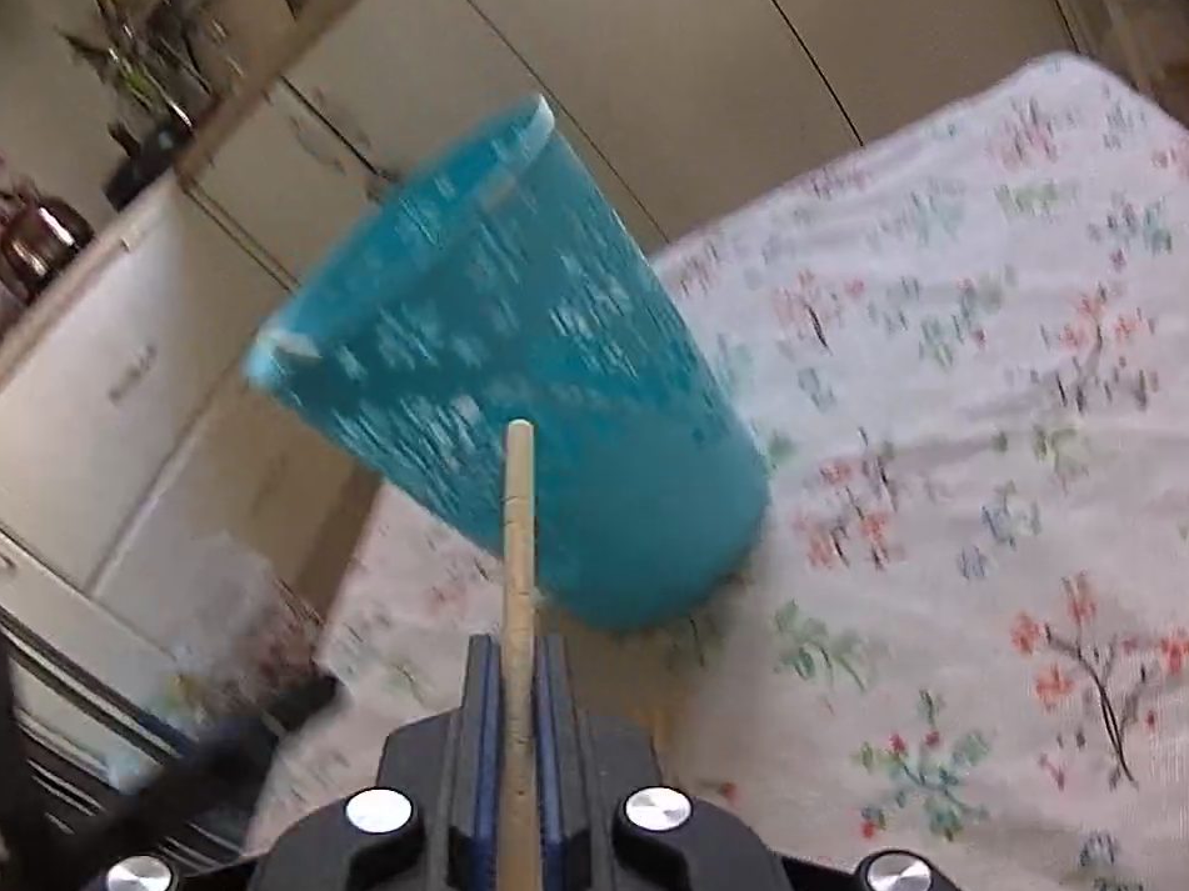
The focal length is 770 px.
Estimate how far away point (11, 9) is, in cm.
150.1
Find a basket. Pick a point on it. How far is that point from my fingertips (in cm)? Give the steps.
Where the fingertips would meet: at (526, 684), depth ≈ 12.9 cm
Basket: at (519, 373), depth ≈ 20.7 cm
Forward = object depth − fingertip depth = 20.7 − 12.9 = 7.8 cm
Right of the fingertips ≈ -0.1 cm
Down from the fingertips ≈ -6.3 cm
Distance = √(forward² + right² + down²) = √(7.8² + (-0.1)² + (-6.3)²) = 10.0 cm
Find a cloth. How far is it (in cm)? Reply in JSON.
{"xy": [1082, 389], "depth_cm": 19.7}
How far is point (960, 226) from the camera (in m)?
0.284
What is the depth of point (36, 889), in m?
0.167
